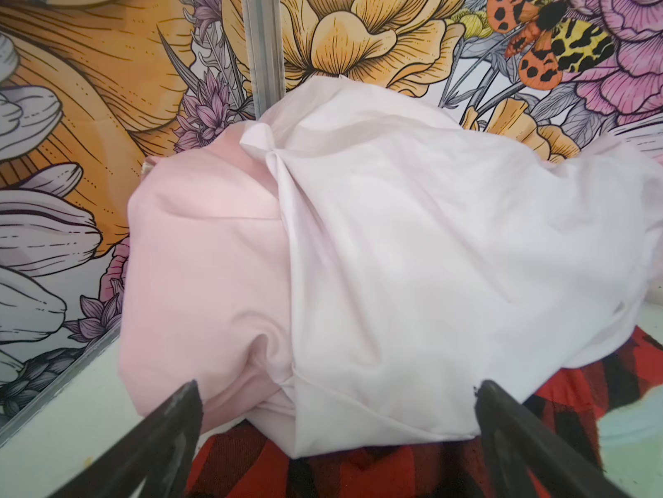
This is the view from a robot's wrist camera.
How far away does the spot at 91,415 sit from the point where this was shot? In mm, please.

198

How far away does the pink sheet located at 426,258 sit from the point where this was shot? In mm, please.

139

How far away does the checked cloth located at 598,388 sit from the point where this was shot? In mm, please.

172

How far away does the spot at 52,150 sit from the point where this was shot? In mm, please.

223

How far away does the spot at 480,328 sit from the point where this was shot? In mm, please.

132

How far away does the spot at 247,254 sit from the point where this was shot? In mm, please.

128

